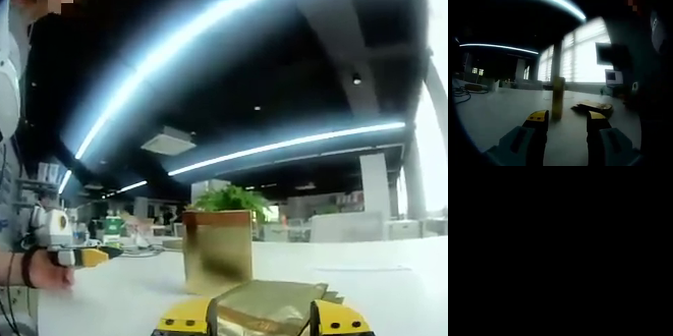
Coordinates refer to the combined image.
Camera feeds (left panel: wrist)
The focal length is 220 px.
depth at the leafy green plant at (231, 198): 1.0 metres.
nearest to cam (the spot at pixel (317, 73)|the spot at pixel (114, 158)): The spot at pixel (317, 73).
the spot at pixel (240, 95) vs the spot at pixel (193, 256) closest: The spot at pixel (193, 256).
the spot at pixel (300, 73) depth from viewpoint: 2.6 metres.
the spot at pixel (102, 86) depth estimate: 2.7 metres.
